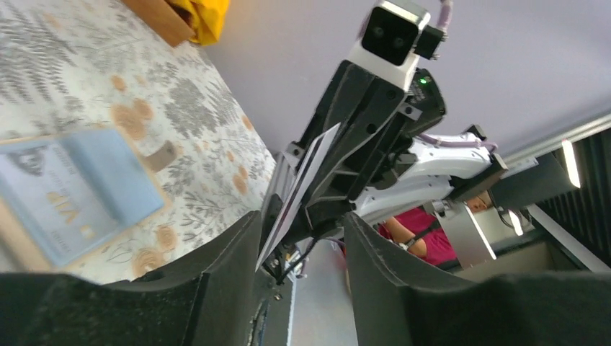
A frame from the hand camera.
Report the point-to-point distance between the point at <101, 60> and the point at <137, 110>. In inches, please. About 2.6 inches apart.
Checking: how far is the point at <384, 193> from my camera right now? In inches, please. About 20.4 inches.
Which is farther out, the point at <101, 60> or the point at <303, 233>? Probably the point at <303, 233>.
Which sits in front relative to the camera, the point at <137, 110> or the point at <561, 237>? The point at <137, 110> is closer to the camera.
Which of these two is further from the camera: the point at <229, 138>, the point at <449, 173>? The farther one is the point at <229, 138>.
